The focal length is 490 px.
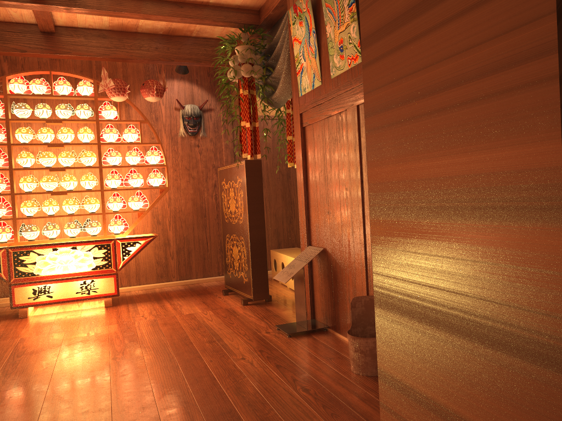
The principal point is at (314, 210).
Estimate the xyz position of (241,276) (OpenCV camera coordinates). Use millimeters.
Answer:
(-664, 590, 4368)

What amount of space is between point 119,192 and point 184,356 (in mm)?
2894

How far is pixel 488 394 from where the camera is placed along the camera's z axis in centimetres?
28

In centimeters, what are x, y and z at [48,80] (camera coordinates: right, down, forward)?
(-273, -133, 497)

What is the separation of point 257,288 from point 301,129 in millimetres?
1473

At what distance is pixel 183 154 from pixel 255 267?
202cm

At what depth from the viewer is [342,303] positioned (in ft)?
10.0

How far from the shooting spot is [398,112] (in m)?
0.35

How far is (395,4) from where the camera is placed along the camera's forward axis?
1.12ft

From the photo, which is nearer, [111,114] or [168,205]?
[111,114]

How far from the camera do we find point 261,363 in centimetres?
269

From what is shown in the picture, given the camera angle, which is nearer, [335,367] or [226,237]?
[335,367]

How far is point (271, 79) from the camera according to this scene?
13.5 ft

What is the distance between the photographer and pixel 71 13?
3.70 metres

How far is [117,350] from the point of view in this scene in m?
3.09

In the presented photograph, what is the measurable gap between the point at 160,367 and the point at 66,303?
2512mm

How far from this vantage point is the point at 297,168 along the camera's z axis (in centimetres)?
355

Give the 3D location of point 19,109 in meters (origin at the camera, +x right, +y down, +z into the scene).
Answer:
(-2.63, -0.90, 4.32)

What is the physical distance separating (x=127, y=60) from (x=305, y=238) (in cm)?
258

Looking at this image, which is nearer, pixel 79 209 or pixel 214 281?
pixel 79 209

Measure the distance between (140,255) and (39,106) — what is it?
1.81 m

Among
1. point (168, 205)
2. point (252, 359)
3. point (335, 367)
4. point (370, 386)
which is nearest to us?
point (370, 386)

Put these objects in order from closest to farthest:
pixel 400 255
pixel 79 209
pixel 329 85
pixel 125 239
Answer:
1. pixel 400 255
2. pixel 329 85
3. pixel 125 239
4. pixel 79 209
